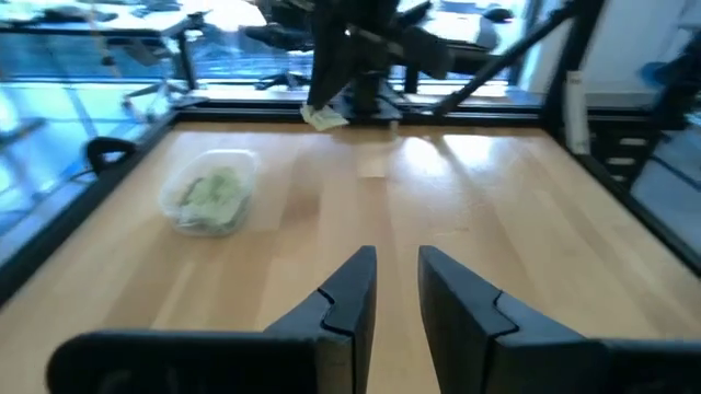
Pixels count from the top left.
closest to cam between point x=67, y=147 and point x=82, y=211?
[A] point x=82, y=211
[B] point x=67, y=147
[A] point x=82, y=211
How far into the scene is point x=600, y=259, counting from the camera?
[A] 20.0 cm
[B] 40.5 cm
[C] 81.7 cm
[D] 165.1 cm
[B] 40.5 cm
I want to know how far point x=21, y=55 is from the camera.
[A] 252.4 cm
[B] 118.4 cm
[C] 55.5 cm
[D] 538.0 cm
[A] 252.4 cm
distance from camera to point x=491, y=90?
[A] 77.9 cm
[B] 50.8 cm
[A] 77.9 cm
Estimate the camera's range to point x=41, y=51.
[A] 169.3 cm
[B] 76.0 cm
[C] 252.6 cm
[D] 113.4 cm
[C] 252.6 cm
Where along the depth axis is point x=207, y=228, counting from the camera?
[A] 65.9 cm
[B] 41.5 cm
[B] 41.5 cm
Estimate, in the real 3D scene, the distance from point x=41, y=51 to point x=67, y=147.
[A] 99.3 cm
[B] 61.6 cm
[A] 99.3 cm
